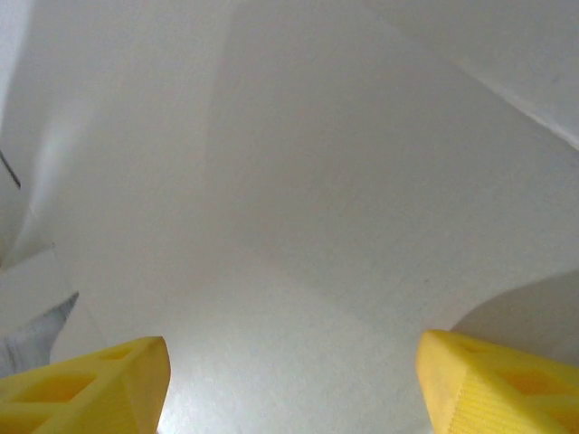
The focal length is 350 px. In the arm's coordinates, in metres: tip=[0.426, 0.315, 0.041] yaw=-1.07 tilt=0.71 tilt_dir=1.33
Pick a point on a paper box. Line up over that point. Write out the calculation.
Paper box: at (317, 181)
Where the gripper would land: (330, 329)
Gap right in the picture ≈ -0.002 m
Gap up in the picture ≈ 0.047 m
Picture right, in the arm's axes = (cos(yaw), sin(yaw)) = (cos(-1.07), sin(-1.07)) = (0.480, -0.877)
Picture up, in the arm's axes = (-sin(yaw), cos(yaw)) = (0.877, 0.480)
Move = gap right * picture right + gap up * picture up = -0.002 * (0.480, -0.877) + 0.047 * (0.877, 0.480) = (0.040, 0.024) m
Goal = tip + move = (0.426, 0.315) + (0.040, 0.024) = (0.466, 0.339) m
Length of the move = sqrt(0.040^2 + 0.024^2) = 0.047 m
Lined up before the move (within 0.02 m)? 0.047 >= 0.02, so no
